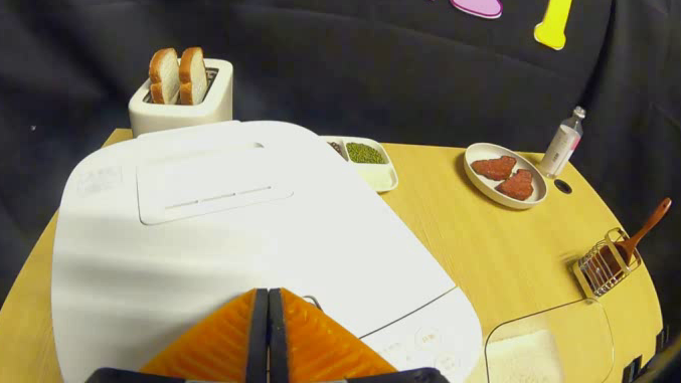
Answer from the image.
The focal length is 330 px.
The spot at [370, 376]: more than 5 inches from the lens or not?
Answer:
no
Which lies at the greater depth: the spot at [57, 159] or the spot at [174, 245]?
Answer:
the spot at [57, 159]
Give me the depth of the white rice cooker near [231, 230].
Answer:
7.1 inches
How far back from the lens is the spot at [453, 371]?
Answer:
5.2 inches
How far is it from the white rice cooker near [231, 230] over to the spot at [174, 245]?
Answer:
1.4 inches
Does the spot at [446, 236] or the spot at [115, 345] sit farther from the camera?
Answer:
the spot at [446, 236]
